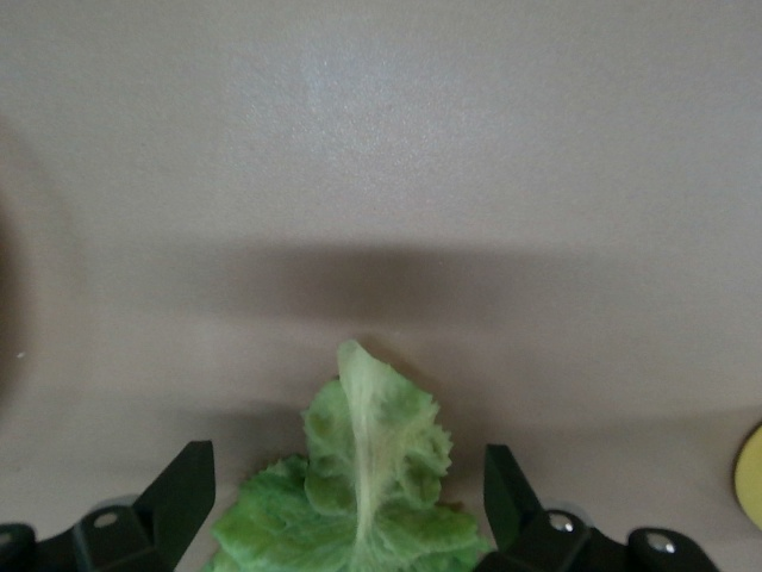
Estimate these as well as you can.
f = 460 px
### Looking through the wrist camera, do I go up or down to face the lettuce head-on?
That's a move down.

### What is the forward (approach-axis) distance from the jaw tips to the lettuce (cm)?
I'd say 2.2 centimeters.

